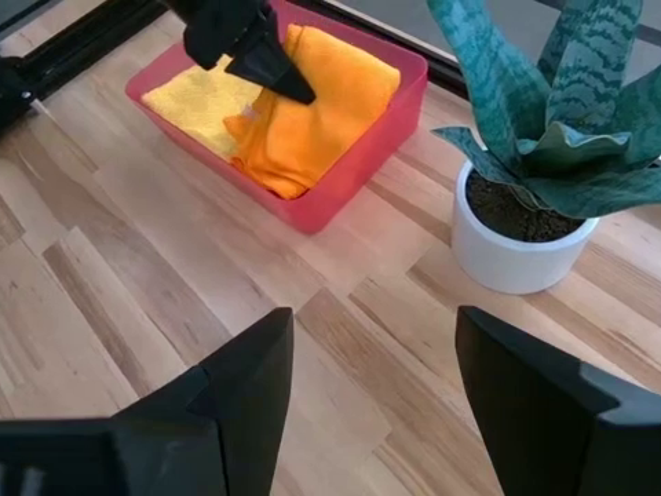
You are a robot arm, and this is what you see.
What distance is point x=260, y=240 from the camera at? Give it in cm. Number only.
41.4
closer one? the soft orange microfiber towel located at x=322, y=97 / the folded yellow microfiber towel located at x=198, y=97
soft orange microfiber towel
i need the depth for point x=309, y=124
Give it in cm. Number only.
38.2
